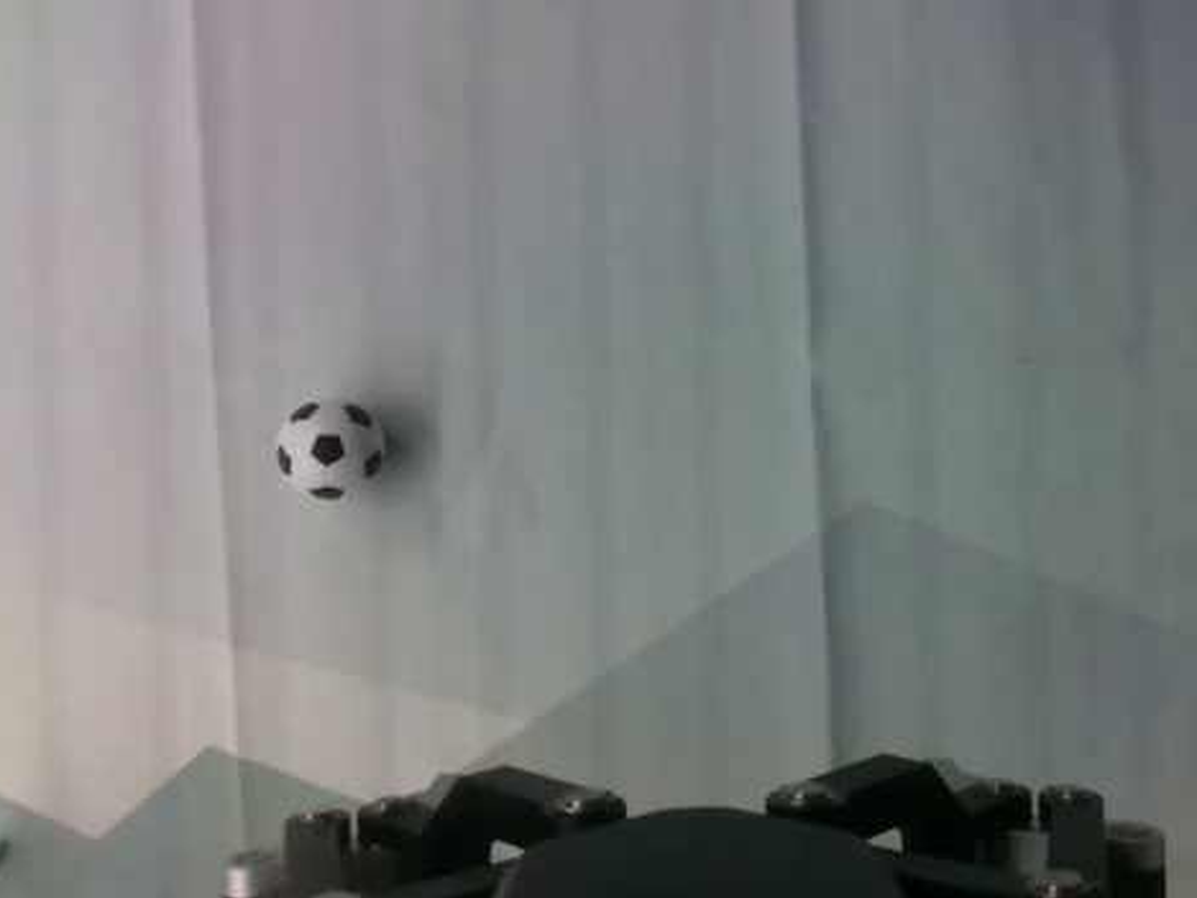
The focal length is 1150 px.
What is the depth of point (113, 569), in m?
0.422
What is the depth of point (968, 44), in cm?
43.0
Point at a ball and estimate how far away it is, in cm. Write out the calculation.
Position in the image: (331, 438)
Edge pixels: (283, 475), (375, 420)
Apparent span = sqrt((375 - 283)^2 + (475 - 420)^2) = 107 px
True span ≈ 3.5 cm
Depth = focal length * true span / apparent span = 1150 * 3.5 / 107 = 37.6 cm
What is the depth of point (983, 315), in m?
0.429
